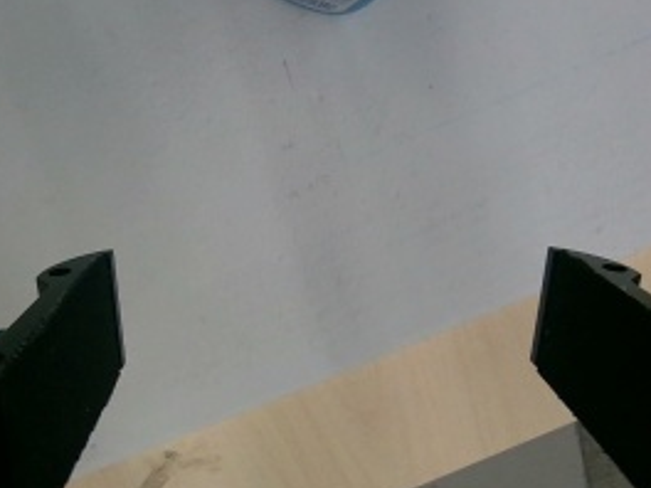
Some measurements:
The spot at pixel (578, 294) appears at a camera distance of 3.8in.
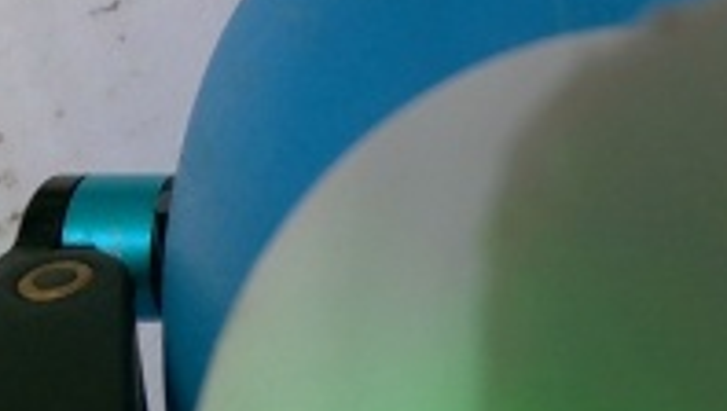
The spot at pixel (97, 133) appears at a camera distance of 8.6in.
